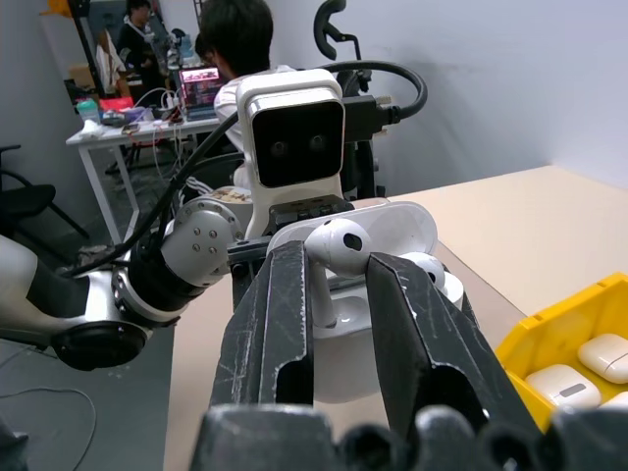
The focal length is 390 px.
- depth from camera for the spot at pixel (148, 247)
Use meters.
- I'd estimate 0.272 meters.
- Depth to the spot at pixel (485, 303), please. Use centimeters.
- It's 44.8 centimeters away.
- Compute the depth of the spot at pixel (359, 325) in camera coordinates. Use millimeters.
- It's roughly 110 millimeters from the lens.
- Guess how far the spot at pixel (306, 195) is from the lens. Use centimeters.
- About 18.5 centimeters from the camera.
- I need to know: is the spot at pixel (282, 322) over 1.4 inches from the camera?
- Yes
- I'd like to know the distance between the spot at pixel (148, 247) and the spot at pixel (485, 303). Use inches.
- Best guess: 14.5 inches.
